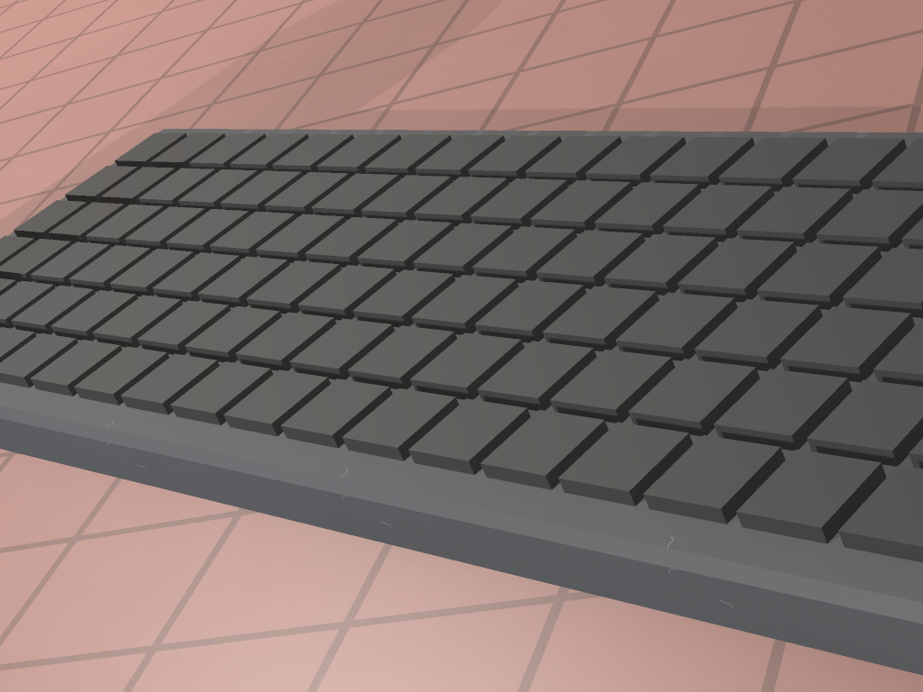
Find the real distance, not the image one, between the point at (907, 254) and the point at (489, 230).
~10.7cm
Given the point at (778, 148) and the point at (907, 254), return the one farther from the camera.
The point at (778, 148)
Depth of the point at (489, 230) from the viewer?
~42.7cm
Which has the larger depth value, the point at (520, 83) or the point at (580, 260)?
The point at (520, 83)
